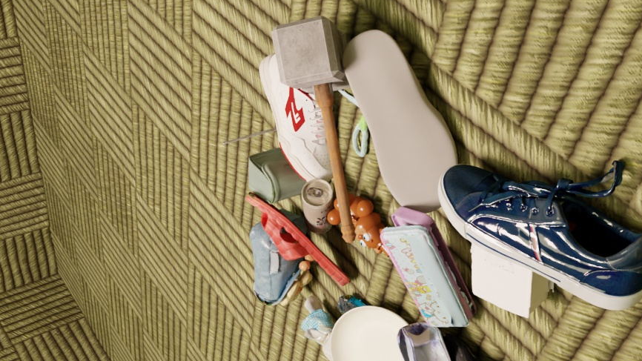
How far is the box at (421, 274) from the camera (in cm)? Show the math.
Edge pixels: (396, 210), (462, 327)
Physical span across the line of sight ≈ 19.5 cm
Apparent span = sqrt((462 - 396)^2 + (327 - 210)^2) = 134 px
Focal length ≈ 680 px
Depth = focal length * physical span / apparent span = 680 * 19.5 / 134 = 99.0 cm
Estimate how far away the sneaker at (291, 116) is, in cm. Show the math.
Edge pixels: (275, 55), (312, 179)
Physical span across the line of sight ≈ 22.0 cm
Apparent span = sqrt((312 - 275)^2 + (179 - 55)^2) = 129 px
Depth = focal length * physical span / apparent span = 680 * 22.0 / 129 = 116.0 cm
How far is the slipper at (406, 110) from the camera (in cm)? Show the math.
Edge pixels: (370, 29), (434, 210)
Physical span across the line of sight ≈ 27.6 cm
Apparent span = sqrt((434 - 370)^2 + (210 - 29)^2) = 192 px
Depth = focal length * physical span / apparent span = 680 * 27.6 / 192 = 97.8 cm
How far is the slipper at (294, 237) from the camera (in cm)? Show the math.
Edge pixels: (249, 193), (342, 285)
Physical span across the line of sight ≈ 23.9 cm
Apparent span = sqrt((342 - 249)^2 + (285 - 193)^2) = 131 px
Depth = focal length * physical span / apparent span = 680 * 23.9 / 131 = 124.1 cm
